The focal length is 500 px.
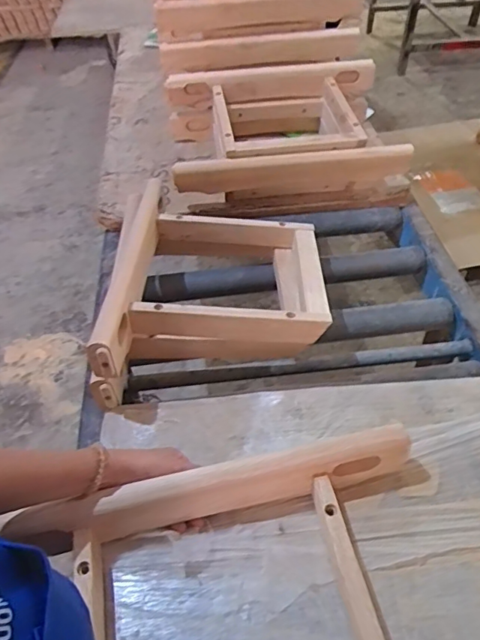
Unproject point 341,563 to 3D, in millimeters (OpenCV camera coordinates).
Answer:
(103, 248, 508)

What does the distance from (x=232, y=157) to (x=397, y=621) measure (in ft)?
2.668

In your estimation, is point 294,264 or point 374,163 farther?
point 374,163

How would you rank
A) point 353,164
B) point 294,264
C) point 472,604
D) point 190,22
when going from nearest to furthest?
point 472,604
point 294,264
point 353,164
point 190,22

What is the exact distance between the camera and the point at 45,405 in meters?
1.574

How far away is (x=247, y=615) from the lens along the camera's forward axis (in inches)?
20.61

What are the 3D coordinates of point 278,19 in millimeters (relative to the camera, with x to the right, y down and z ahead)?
(93, -722, 1204)

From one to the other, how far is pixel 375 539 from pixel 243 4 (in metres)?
1.149

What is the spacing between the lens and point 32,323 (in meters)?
1.774

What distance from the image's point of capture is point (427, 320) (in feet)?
2.855

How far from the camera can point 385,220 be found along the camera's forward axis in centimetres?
108.4

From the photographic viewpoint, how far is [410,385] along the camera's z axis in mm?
713

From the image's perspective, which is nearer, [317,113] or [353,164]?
[353,164]

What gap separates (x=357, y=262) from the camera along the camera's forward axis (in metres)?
0.970

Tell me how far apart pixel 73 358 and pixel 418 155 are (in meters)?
1.694

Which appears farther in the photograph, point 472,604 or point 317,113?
point 317,113

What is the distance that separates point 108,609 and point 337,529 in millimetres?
260

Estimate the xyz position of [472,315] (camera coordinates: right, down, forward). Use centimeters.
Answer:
(41.1, -0.9, 88.3)

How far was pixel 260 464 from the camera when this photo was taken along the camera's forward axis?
21.95 inches

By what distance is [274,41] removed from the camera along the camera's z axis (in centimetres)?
120.4

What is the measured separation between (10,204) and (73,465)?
196.2cm

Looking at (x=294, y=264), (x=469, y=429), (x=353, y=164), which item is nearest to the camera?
(x=469, y=429)

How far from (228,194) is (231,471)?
25.88 inches
